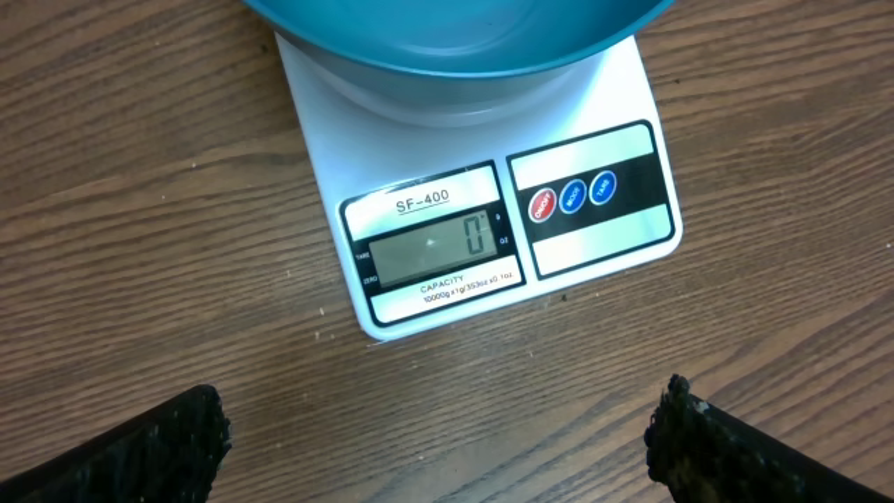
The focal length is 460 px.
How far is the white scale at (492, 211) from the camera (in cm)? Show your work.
Actual size: about 15.2 cm
Edges: (321, 193), (653, 99)
Size in pixels = sqrt((653 - 321)^2 + (193 - 99)^2) = 345 px
Distance = focal length * actual size / size in pixels = 460 * 15.2 / 345 = 20.3 cm
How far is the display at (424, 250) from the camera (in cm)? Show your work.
Actual size: about 5.1 cm
Edges: (376, 265), (491, 231)
Size in pixels = sqrt((491 - 376)^2 + (265 - 231)^2) = 120 px
Distance = focal length * actual size / size in pixels = 460 * 5.1 / 120 = 19.6 cm
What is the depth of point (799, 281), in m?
0.227
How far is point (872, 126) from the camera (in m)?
0.235
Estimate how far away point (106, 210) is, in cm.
19.9
